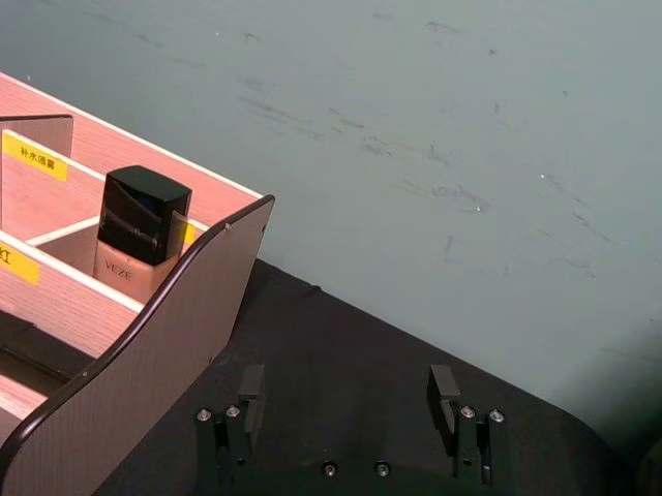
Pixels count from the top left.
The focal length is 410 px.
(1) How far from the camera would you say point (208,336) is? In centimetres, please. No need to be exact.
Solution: In camera coordinates, point (208,336) has a depth of 28 centimeters.
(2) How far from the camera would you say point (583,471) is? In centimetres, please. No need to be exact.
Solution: In camera coordinates, point (583,471) has a depth of 36 centimeters.
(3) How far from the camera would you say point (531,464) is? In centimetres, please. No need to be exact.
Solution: In camera coordinates, point (531,464) has a depth of 34 centimeters.
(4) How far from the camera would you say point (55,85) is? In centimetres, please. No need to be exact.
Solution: In camera coordinates, point (55,85) has a depth of 49 centimeters.
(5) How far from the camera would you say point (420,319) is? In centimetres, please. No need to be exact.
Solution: In camera coordinates, point (420,319) has a depth of 46 centimeters.
